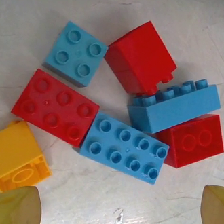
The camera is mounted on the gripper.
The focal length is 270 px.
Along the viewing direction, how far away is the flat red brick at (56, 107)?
About 169 millimetres.
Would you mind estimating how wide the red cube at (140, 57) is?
About 41 millimetres.
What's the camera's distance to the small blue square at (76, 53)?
About 173 millimetres.
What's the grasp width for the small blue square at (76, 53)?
About 32 millimetres.
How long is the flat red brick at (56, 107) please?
About 48 millimetres.
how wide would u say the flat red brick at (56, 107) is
About 32 millimetres.
